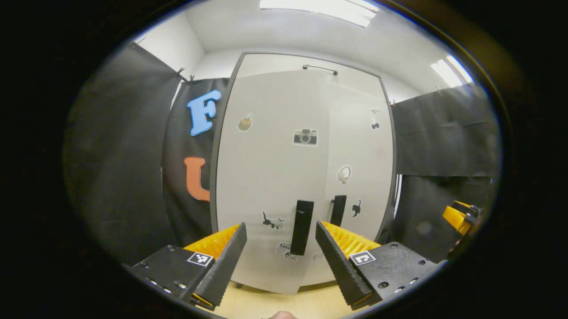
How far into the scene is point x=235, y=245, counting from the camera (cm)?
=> 10.3
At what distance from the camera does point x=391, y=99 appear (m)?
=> 0.889
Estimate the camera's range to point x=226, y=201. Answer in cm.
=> 29.8
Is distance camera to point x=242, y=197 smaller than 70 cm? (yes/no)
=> yes
